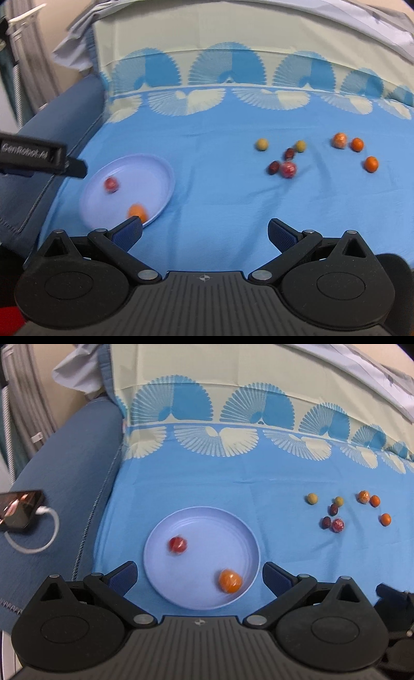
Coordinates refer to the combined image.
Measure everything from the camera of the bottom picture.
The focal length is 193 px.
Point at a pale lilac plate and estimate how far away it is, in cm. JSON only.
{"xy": [196, 514], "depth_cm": 38.2}
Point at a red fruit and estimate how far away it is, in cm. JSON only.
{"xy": [177, 544], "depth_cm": 33.2}
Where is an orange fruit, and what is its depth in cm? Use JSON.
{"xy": [230, 581], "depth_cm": 28.6}
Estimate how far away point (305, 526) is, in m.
0.382
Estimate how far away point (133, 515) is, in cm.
40.0
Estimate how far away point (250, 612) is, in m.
0.277
